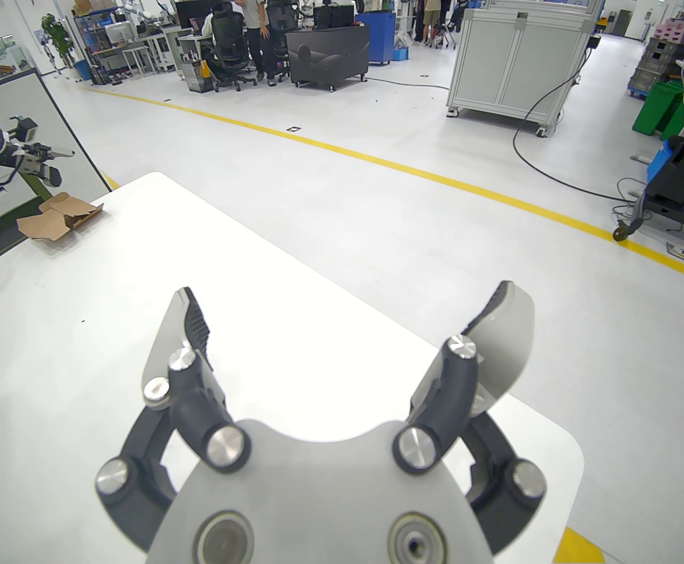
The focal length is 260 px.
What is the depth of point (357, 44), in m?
2.62
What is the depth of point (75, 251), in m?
0.48
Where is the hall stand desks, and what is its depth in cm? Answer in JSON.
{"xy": [325, 51], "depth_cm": 260.9}
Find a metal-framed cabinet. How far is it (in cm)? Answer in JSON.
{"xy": [512, 59], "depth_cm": 166.6}
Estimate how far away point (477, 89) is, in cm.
191.6
